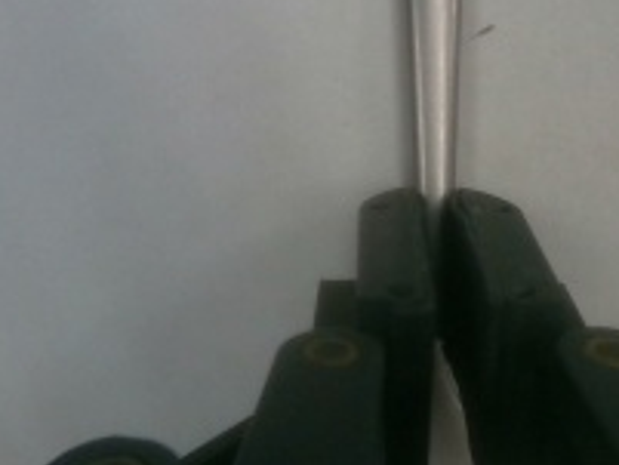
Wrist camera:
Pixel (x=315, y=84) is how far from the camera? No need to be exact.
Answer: 11 cm
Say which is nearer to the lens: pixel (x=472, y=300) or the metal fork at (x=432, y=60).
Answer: pixel (x=472, y=300)
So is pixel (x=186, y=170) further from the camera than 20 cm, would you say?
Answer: no
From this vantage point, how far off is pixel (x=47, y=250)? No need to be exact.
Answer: 12 cm
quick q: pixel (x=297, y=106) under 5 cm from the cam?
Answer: no
